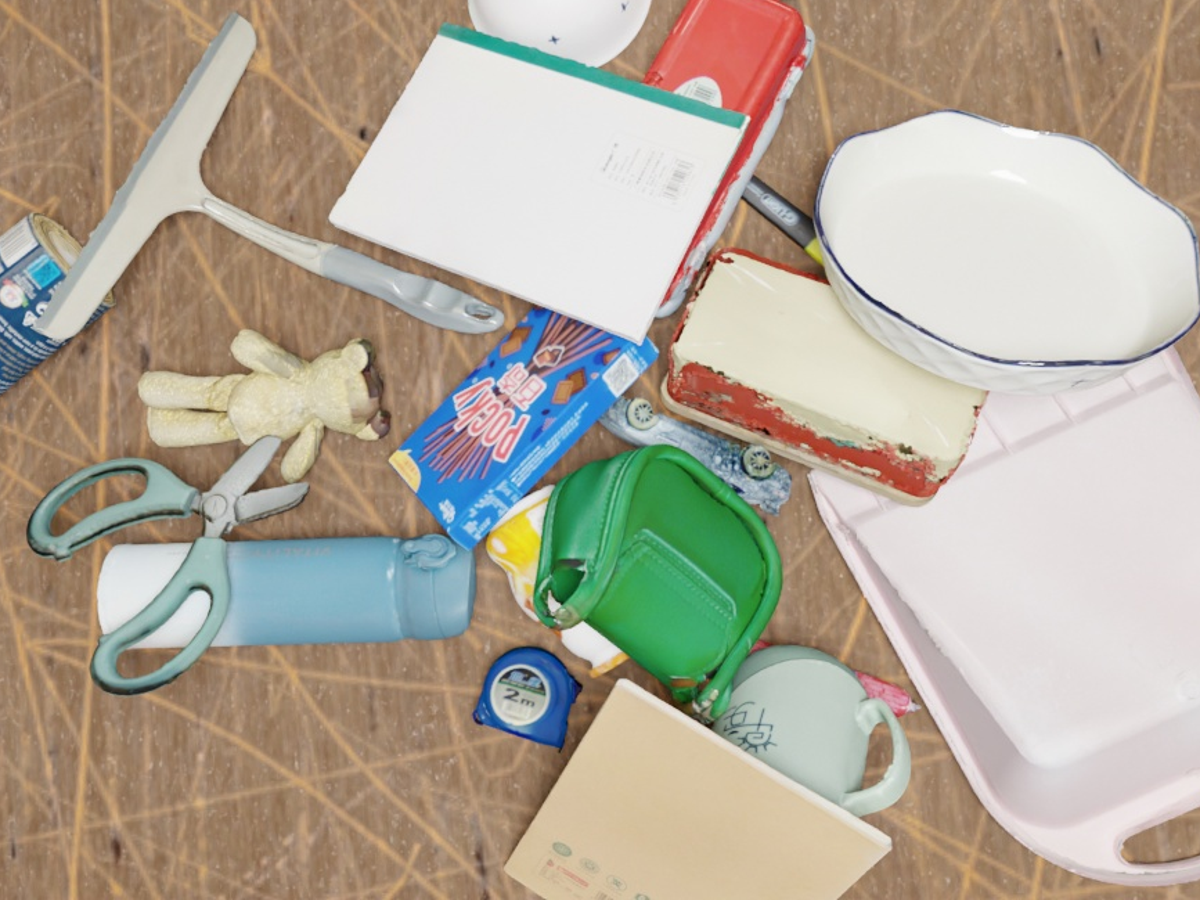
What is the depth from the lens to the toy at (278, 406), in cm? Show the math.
Edges: (138, 395), (388, 415)
True size across the view: about 15.3 cm
Size in pixels = sqrt((388 - 138)^2 + (415 - 395)^2) = 251 px
Focal length: about 1270 px
Depth = focal length * true size / size in pixels = 1270 * 15.3 / 251 = 77.4 cm
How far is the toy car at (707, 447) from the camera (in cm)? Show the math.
Edges: (613, 404), (790, 496)
True size across the view: about 11.6 cm
Size in pixels = sqrt((790 - 613)^2 + (496 - 404)^2) = 199 px
Depth = focal length * true size / size in pixels = 1270 * 11.6 / 199 = 74.0 cm
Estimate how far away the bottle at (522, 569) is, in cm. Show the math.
Edges: (518, 501), (595, 676)
True size across the view: about 11.1 cm
Size in pixels = sqrt((595 - 518)^2 + (676 - 501)^2) = 191 px
Depth = focal length * true size / size in pixels = 1270 * 11.1 / 191 = 73.8 cm
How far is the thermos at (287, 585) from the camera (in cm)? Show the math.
Edges: (96, 597), (475, 588)
True size across the view: about 22.5 cm
Size in pixels = sqrt((475 - 96)^2 + (597 - 588)^2) = 379 px
Depth = focal length * true size / size in pixels = 1270 * 22.5 / 379 = 75.4 cm
